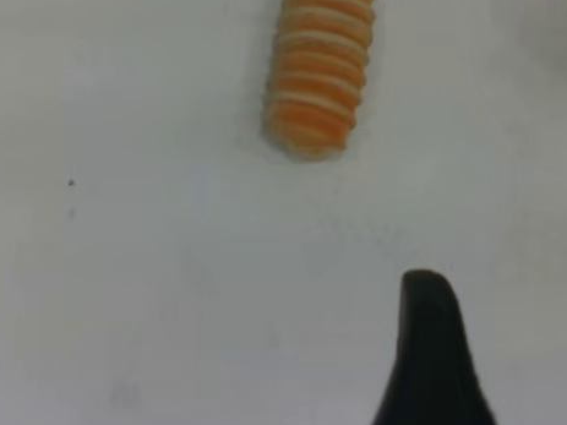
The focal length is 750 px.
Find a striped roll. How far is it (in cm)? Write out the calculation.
Location: (325, 31)
Endpoints: (275, 48), (366, 62)
Span in pixels = sqrt((366 - 275)**2 + (62 - 48)**2) = 92 px
True span ~ 6.0 cm
Distance = focal length * true span / span in pixels = 750 * 6.0 / 92 = 48.9 cm
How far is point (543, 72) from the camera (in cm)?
53.2
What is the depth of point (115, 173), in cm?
47.5
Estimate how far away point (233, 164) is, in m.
0.485
